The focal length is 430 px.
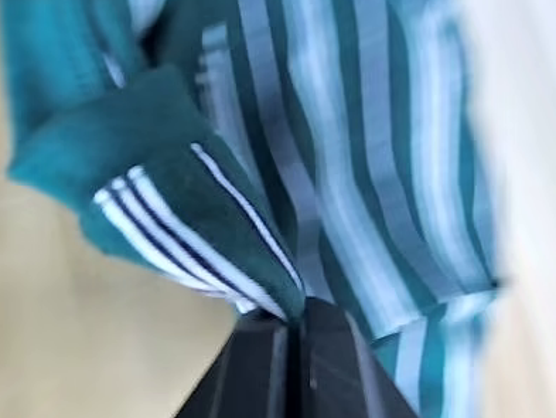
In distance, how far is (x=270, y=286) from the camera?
0.267ft

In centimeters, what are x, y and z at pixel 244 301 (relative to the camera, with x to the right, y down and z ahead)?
(-0.7, 1.8, 8.2)

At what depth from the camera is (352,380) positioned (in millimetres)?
62

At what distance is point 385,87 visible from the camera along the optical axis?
0.20 metres

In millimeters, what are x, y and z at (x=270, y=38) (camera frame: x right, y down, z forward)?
(-3, -64, 178)

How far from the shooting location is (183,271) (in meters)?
0.08

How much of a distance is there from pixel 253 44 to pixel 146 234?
11.5 centimetres

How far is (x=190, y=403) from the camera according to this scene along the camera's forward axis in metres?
0.06

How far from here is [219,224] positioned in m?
0.09

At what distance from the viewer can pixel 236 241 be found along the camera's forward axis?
86 mm

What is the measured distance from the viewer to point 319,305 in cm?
7.7

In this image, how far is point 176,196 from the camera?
0.09 meters

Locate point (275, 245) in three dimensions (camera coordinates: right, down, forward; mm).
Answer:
(-1, 8, 94)
